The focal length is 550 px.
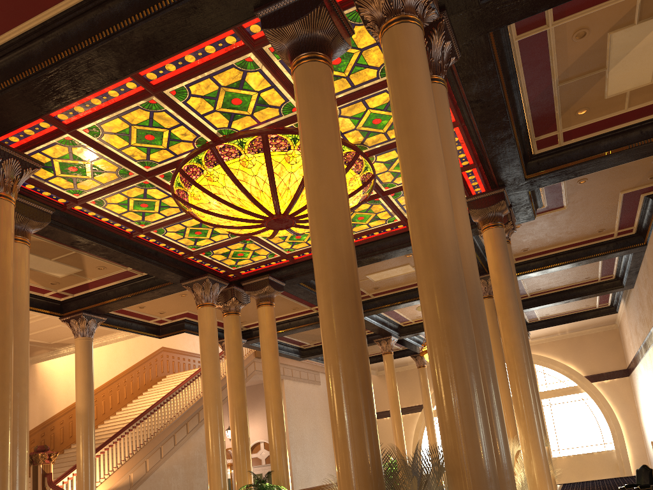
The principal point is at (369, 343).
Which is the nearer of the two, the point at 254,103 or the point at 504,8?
the point at 504,8

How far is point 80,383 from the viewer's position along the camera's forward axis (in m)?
11.5

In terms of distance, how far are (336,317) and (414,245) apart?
2.60ft

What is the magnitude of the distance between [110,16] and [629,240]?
1137 centimetres

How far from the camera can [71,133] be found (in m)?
6.39

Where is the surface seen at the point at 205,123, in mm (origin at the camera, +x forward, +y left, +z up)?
(6628, 2011, 2633)

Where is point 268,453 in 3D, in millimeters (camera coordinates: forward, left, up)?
(22075, 4001, -4382)

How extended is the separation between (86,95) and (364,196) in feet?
13.3

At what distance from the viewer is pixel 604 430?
916 inches

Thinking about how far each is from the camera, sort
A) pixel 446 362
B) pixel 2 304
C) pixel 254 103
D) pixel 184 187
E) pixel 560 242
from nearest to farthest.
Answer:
pixel 446 362 < pixel 2 304 < pixel 254 103 < pixel 184 187 < pixel 560 242

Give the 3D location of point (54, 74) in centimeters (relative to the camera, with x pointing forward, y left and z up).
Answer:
(518, 298, 251)

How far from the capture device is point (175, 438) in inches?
619

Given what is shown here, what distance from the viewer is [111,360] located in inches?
748

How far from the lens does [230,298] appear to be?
37.2 feet

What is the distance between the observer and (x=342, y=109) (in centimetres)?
673

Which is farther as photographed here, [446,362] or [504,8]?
[504,8]

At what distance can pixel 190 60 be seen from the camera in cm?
562

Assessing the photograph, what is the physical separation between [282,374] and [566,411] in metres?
12.3

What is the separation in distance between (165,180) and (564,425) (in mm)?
20576

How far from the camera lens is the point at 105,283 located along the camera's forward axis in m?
11.1

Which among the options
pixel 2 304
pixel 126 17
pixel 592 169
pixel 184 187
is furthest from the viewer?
pixel 592 169

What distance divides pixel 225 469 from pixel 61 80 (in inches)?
269

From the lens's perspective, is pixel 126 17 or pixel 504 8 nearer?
pixel 126 17
